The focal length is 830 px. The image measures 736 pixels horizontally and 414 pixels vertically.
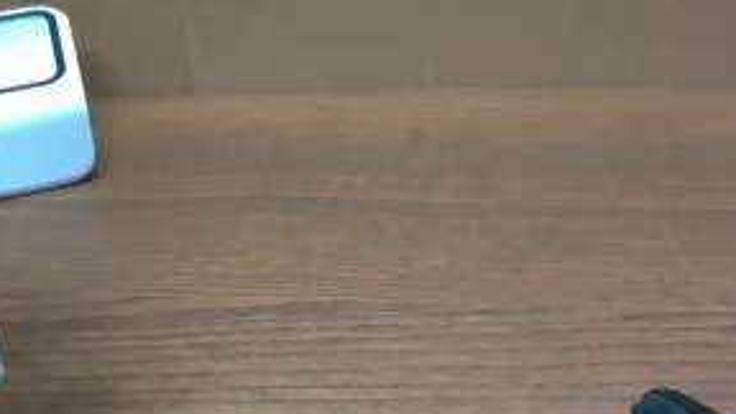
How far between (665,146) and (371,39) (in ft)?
0.690

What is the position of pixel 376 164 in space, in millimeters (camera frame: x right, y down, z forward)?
(4, -27, 535)

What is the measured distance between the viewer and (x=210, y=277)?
1.423 ft

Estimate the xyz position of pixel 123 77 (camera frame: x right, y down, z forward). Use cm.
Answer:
(-19.6, -10.3, 64.1)

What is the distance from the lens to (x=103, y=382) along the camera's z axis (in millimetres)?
366

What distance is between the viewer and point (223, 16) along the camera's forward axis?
61.1 centimetres

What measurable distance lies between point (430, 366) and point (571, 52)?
321 mm

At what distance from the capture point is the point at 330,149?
1.817 ft

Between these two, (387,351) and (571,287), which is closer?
(387,351)

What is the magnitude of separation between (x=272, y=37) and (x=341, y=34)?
5.2 centimetres

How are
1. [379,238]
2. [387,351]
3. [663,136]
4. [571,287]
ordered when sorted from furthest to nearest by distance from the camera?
[663,136]
[379,238]
[571,287]
[387,351]

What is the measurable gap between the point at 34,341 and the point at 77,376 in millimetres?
38

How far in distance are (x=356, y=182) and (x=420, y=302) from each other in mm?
122

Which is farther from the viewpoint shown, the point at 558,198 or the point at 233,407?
the point at 558,198

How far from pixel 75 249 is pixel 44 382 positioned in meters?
0.108

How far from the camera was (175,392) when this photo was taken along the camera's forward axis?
0.362 m

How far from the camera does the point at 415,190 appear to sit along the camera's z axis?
1.658 ft

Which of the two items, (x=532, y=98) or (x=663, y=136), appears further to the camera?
(x=532, y=98)

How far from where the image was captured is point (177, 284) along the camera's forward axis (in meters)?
0.427

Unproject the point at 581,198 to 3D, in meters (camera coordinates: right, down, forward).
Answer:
(0.117, -0.007, 0.494)

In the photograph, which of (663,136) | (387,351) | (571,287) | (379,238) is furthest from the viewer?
(663,136)

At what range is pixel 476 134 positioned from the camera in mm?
567

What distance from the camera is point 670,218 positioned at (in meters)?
0.475
